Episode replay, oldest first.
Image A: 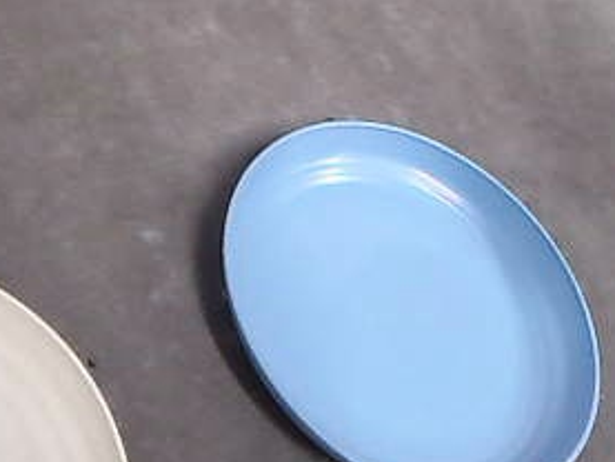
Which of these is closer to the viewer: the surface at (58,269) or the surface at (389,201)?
The surface at (58,269).
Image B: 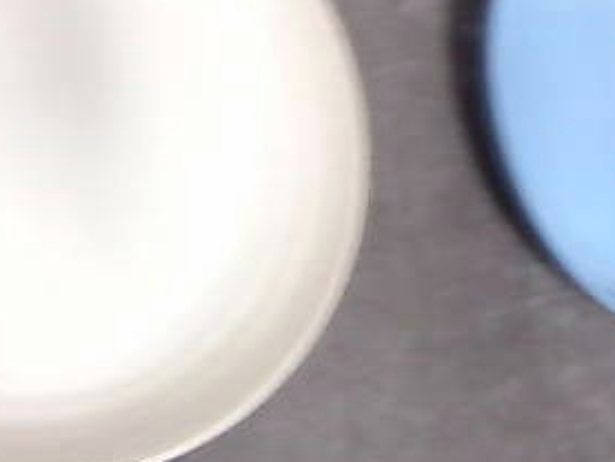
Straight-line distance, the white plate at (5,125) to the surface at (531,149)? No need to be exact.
21 cm.
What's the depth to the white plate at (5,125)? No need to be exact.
31 cm.
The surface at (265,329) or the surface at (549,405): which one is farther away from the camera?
The surface at (549,405).
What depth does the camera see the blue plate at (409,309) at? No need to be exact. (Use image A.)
49 cm.
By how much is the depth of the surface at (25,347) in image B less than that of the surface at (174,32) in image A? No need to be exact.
23 cm.
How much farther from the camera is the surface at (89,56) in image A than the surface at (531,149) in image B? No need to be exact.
9 cm.
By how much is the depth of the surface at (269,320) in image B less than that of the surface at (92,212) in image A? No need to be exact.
12 cm.
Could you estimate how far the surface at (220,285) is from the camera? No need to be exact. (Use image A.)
46 cm.
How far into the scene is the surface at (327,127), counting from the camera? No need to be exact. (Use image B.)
36 cm.
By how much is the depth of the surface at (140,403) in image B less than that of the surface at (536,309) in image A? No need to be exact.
21 cm.
